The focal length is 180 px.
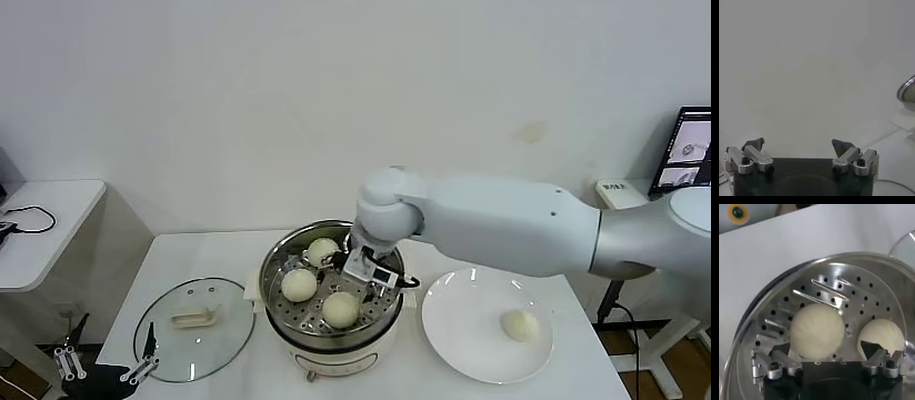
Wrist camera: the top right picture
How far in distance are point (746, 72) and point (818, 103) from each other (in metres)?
0.31

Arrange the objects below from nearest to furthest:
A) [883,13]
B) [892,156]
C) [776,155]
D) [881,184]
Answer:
[881,184], [892,156], [883,13], [776,155]

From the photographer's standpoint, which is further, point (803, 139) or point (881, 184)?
point (803, 139)

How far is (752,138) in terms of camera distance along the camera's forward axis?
0.72 meters

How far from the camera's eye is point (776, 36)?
0.65 meters

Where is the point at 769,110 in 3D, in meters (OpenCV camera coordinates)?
(-0.194, 0.051, 0.699)

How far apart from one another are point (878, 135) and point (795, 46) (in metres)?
0.47

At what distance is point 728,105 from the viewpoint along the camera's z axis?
0.69 metres

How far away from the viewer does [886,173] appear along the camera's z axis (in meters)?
0.55

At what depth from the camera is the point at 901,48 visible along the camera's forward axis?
0.67 meters

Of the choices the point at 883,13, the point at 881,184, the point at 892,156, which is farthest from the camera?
the point at 883,13

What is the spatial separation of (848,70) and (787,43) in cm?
25.2

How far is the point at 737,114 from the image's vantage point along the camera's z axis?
0.70 m

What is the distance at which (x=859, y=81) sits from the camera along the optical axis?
689 mm

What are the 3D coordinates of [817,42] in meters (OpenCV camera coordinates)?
(0.001, -0.205, 0.661)

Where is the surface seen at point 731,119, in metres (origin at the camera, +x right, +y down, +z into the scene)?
(-0.364, 0.094, 0.701)

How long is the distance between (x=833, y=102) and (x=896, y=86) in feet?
0.78

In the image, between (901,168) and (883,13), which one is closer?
(901,168)

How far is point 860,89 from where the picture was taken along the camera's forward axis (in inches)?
27.34

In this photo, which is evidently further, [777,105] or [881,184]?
[777,105]

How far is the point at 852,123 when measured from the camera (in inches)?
28.23

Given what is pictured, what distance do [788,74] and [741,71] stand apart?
0.627 feet

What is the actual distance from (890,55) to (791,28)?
0.38 metres
